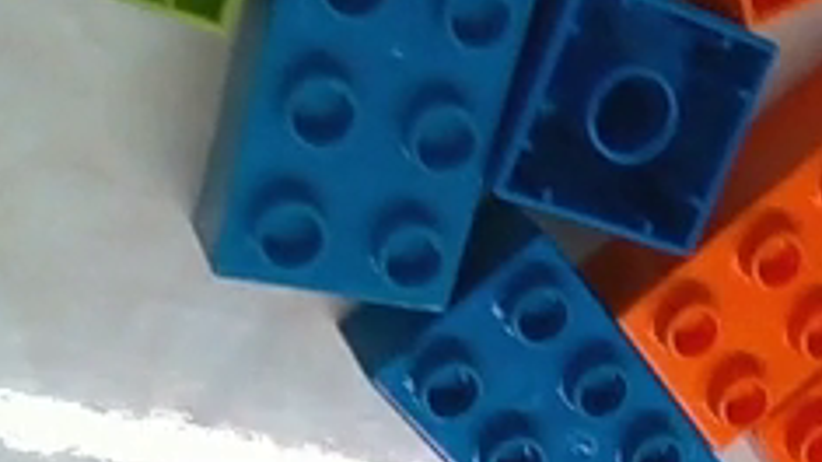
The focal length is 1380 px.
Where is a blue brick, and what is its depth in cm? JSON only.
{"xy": [376, 57], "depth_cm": 16.9}
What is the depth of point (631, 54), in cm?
18.2
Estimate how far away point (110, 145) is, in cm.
18.0
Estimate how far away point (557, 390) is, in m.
0.199
